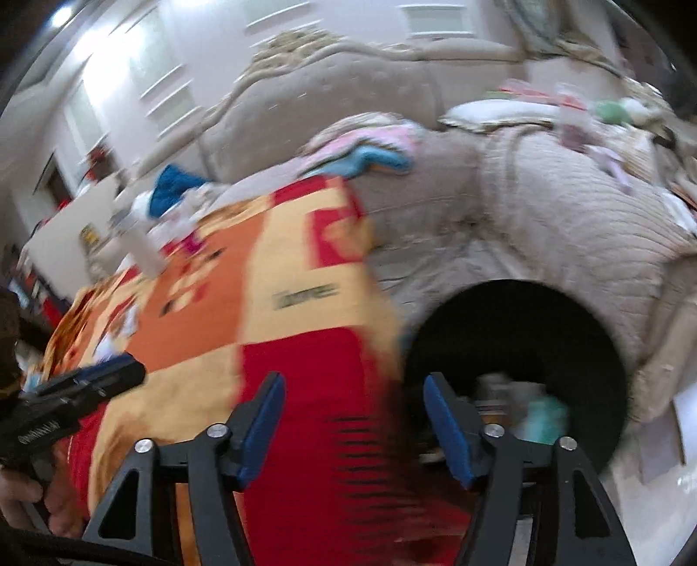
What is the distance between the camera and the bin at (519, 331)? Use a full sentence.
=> The bin at (519, 331) lies at roughly 24.5 centimetres from the camera.
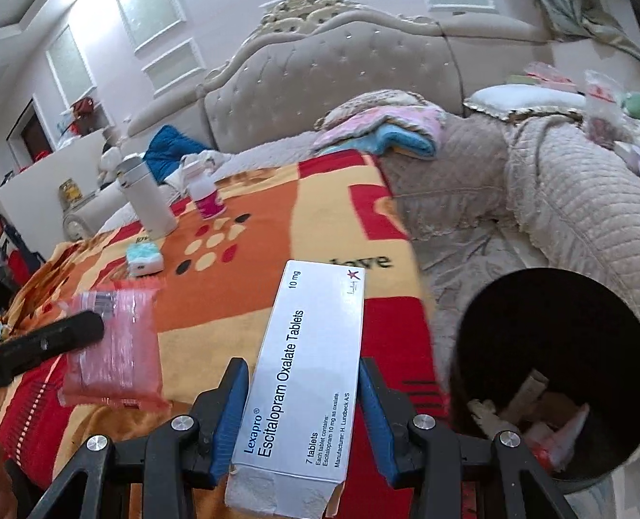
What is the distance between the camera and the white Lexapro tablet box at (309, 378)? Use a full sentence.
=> The white Lexapro tablet box at (309, 378) lies at roughly 10.8 centimetres from the camera.
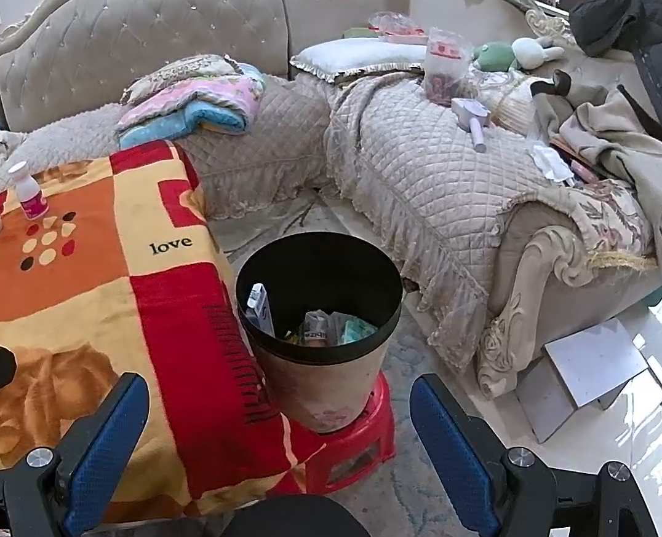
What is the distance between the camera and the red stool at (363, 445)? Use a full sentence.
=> The red stool at (363, 445) lies at roughly 59.0 centimetres from the camera.
